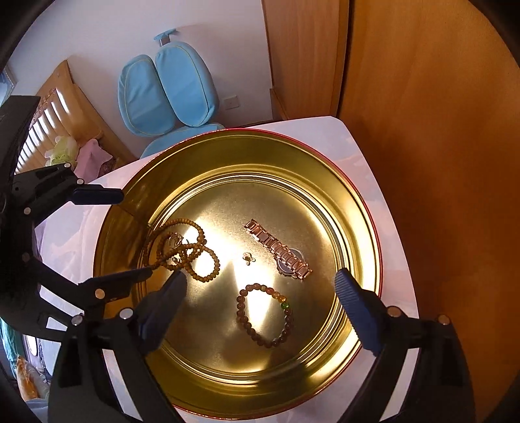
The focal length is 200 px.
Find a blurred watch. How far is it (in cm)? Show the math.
Position in the image: (282, 255)
Edges: (259, 224), (302, 279)
Span in pixels = √((302 - 259)² + (279 - 224)²) = 70 px
True span ≈ 7.9 cm
Distance from the camera = focal length · true span / span in pixels = 200 · 7.9 / 70 = 22.6 cm
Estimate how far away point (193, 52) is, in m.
0.51
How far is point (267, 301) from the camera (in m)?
0.20
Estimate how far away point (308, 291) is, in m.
0.19
